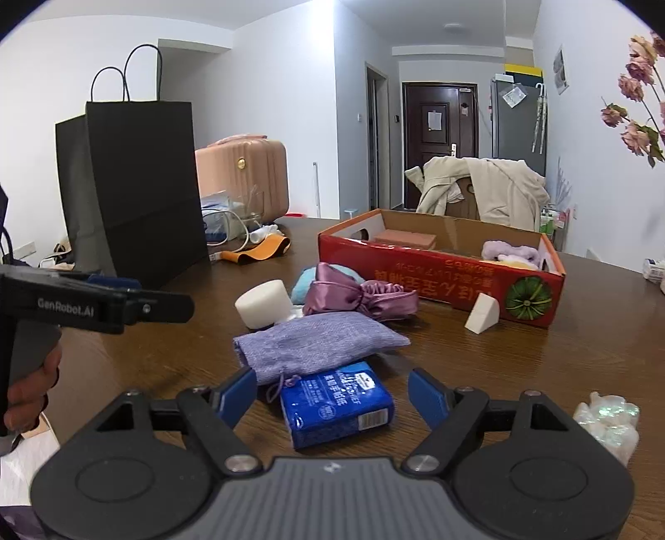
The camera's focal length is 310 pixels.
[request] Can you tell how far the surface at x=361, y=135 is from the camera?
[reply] roughly 317cm
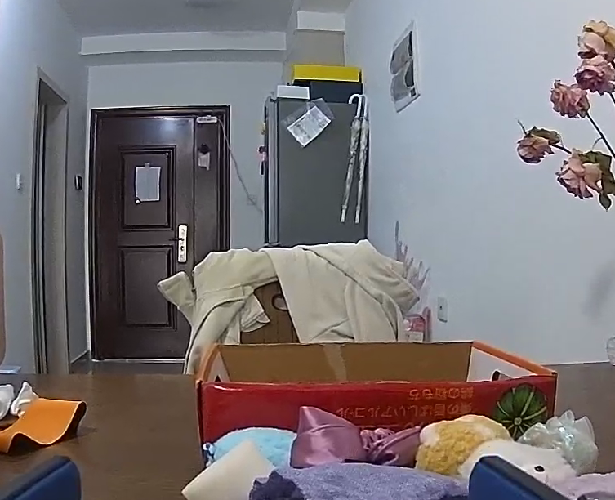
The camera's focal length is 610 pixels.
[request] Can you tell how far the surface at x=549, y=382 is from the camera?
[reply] roughly 52cm
